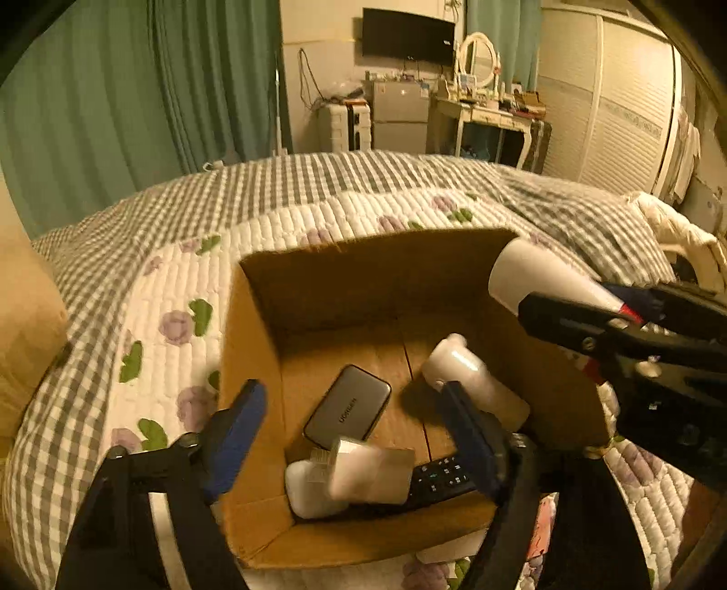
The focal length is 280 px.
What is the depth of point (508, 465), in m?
0.063
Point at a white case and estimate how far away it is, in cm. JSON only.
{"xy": [305, 493], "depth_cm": 17.2}
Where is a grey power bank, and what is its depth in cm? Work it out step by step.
Location: (348, 404)
Edge pixels: (323, 396), (373, 429)
Apparent size = sqrt((373 - 323)^2 + (429 - 396)^2) = 60 px
Physical size ≈ 4.3 cm
Depth = focal length * physical size / apparent size = 280 * 4.3 / 60 = 20.1 cm
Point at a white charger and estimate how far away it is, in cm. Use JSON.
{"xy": [368, 470], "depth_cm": 15.2}
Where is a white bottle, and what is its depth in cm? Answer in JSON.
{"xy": [459, 370], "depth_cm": 20.1}
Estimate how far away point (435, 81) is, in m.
1.573
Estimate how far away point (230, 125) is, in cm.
163.7
